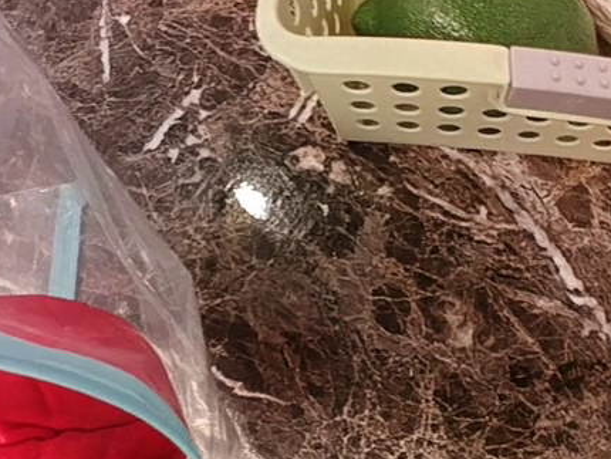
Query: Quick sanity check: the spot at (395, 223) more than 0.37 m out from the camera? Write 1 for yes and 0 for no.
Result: 0
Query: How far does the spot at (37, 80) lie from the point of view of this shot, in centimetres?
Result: 25.3 cm
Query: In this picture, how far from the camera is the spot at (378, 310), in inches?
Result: 7.1 in
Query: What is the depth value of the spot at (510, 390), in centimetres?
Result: 16.3 cm
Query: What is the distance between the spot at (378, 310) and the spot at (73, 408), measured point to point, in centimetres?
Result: 12.6 cm
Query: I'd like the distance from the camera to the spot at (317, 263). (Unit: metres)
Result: 0.190 m
